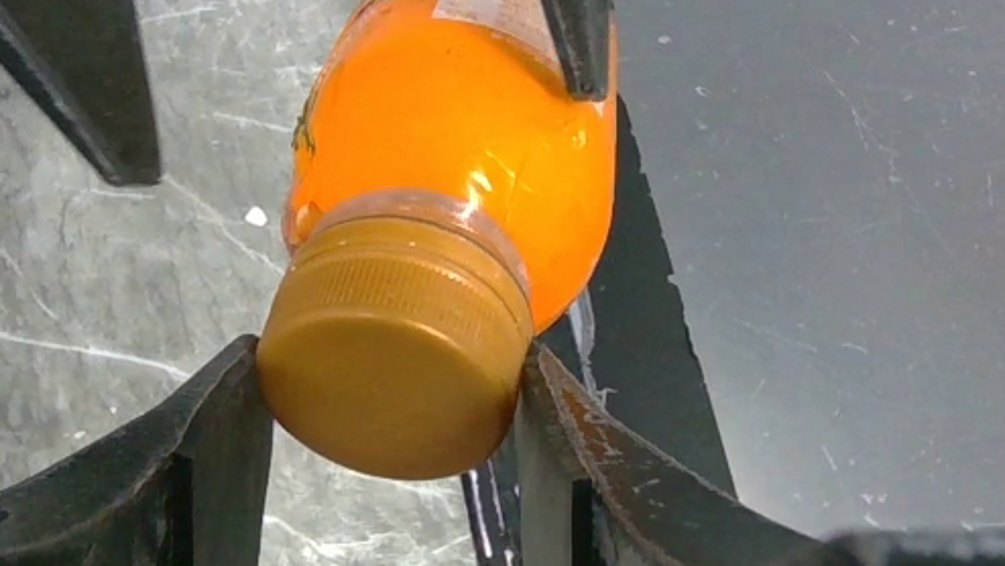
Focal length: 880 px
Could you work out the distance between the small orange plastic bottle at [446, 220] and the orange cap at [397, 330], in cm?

2.0

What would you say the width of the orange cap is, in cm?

3.7

